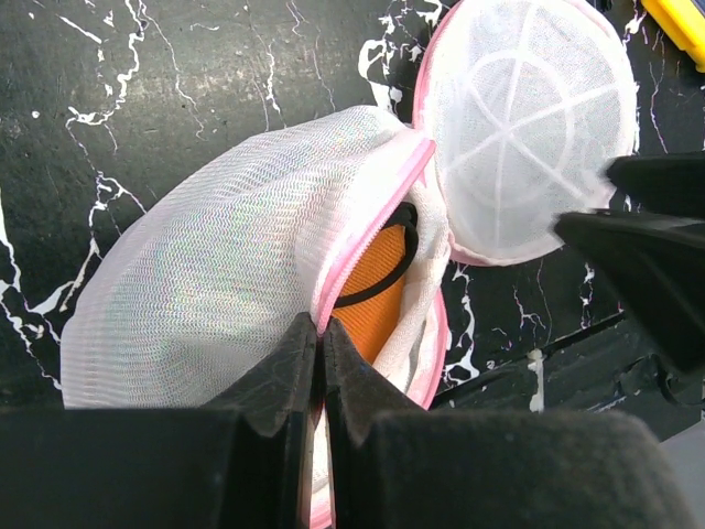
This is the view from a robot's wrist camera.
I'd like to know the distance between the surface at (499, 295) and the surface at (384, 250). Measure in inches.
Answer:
5.4
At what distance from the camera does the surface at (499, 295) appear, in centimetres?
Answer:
31.6
